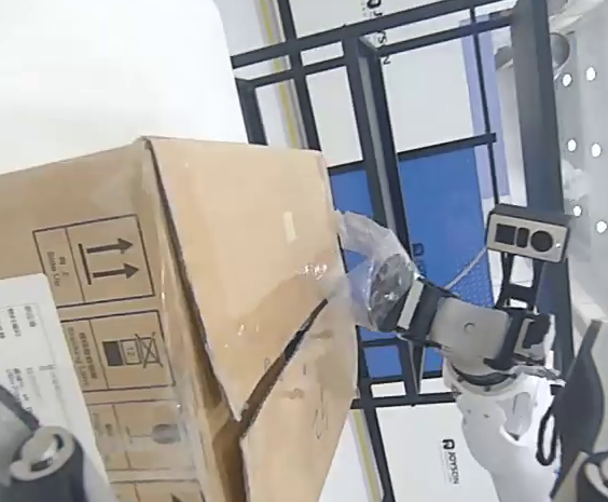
At what distance from the camera does the surface at 368,148 appear? 103.2 cm.
Please report the distance between the lens and the surface at 501,451. 50.2 cm.
From the camera's viewpoint, is the surface at 365,438 closer in than the surface at 133,166? Nope.
Compute the depth of the surface at 589,449 in camera coordinates. 9.3 cm.
